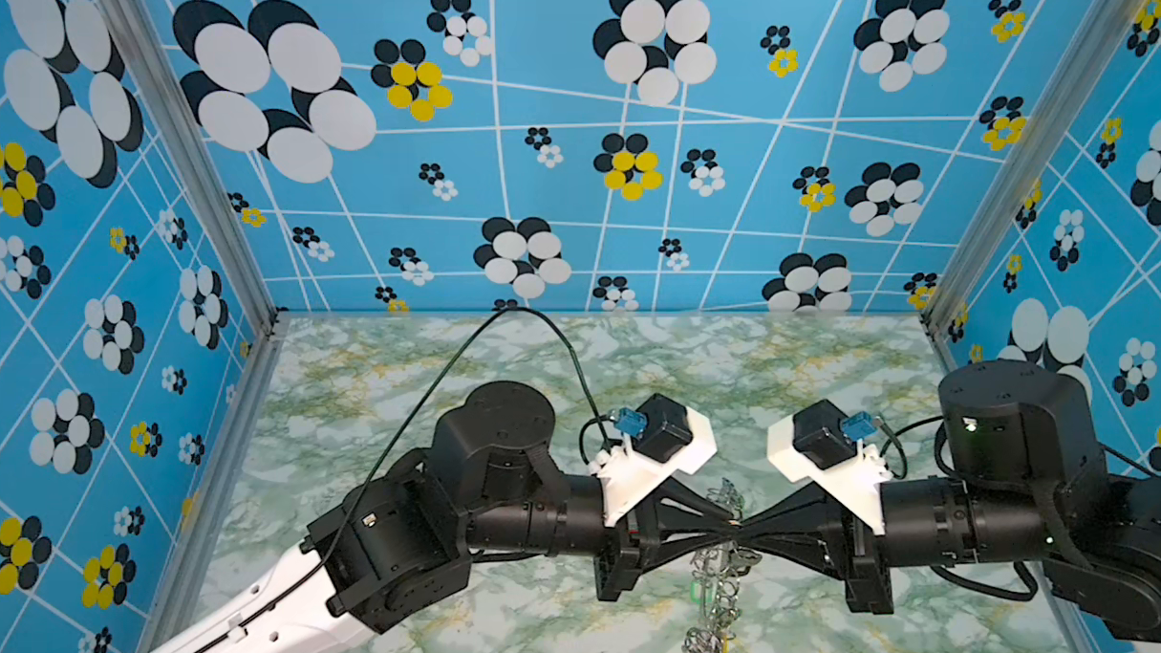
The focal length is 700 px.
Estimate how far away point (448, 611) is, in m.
0.895
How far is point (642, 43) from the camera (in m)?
0.906
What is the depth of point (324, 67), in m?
0.924
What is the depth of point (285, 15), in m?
0.875
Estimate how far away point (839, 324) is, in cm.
121.1
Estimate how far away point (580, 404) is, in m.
1.111
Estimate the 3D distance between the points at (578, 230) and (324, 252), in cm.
42.2
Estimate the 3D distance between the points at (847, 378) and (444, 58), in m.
0.777
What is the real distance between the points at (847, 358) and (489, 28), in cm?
74.9
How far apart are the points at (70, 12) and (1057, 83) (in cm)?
119.8
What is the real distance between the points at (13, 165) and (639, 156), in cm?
75.2
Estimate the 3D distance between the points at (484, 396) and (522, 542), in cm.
10.8
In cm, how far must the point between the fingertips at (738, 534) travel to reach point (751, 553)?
2.2
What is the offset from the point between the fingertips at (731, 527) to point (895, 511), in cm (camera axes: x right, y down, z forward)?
9.0, -2.4, -6.6
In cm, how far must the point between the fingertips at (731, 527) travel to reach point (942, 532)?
13.9
